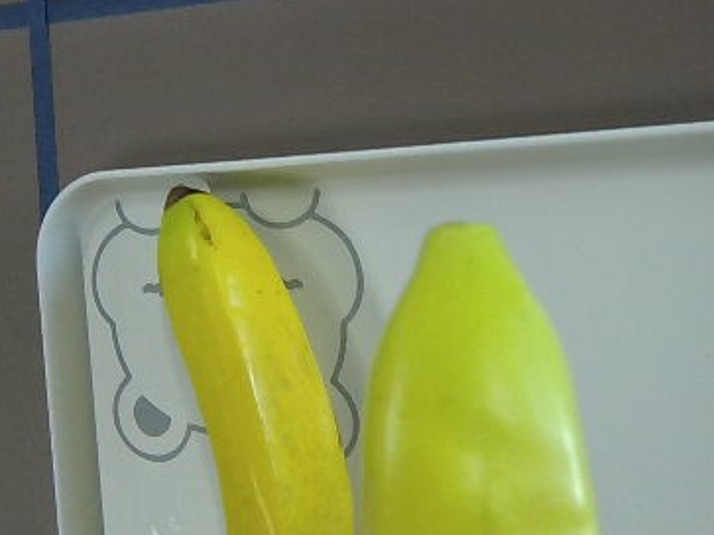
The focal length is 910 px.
(1) Give an estimate of the distance between point <297, 144> and point <524, 117>.
A: 15.9 cm B: 8.1 cm C: 4.1 cm D: 2.1 cm
Solution: B: 8.1 cm
(2) From the camera's viewpoint, is point <471, 136> closer in than point <63, 217>?
A: No B: Yes
Solution: B: Yes
(3) What is the distance between the camera and point <480, 211>?
A: 29.0 cm B: 45.5 cm
Solution: A: 29.0 cm
(4) Estimate the camera's range to point <382, 272>.
A: 30.8 cm B: 56.7 cm C: 193.0 cm D: 104.6 cm
Solution: A: 30.8 cm
